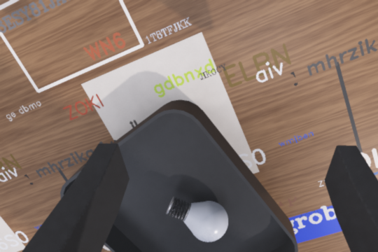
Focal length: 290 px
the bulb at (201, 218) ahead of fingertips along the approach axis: 24 mm.
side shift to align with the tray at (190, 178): Left by 27 mm.
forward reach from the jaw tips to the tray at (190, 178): 52 mm.
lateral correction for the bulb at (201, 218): Left by 17 mm.
